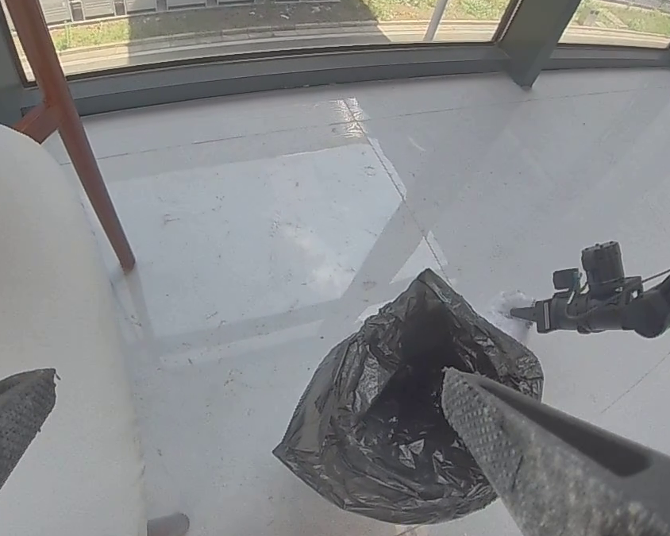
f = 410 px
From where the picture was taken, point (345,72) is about 992 millimetres away.
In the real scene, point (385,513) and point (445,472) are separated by 75 millimetres, point to point.
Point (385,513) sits 385 millimetres from the camera.
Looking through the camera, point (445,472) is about 419 millimetres away.
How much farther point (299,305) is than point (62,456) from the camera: 542 millimetres.
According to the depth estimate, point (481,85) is 1188 millimetres from the camera.
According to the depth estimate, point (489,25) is 1163 millimetres from the camera.
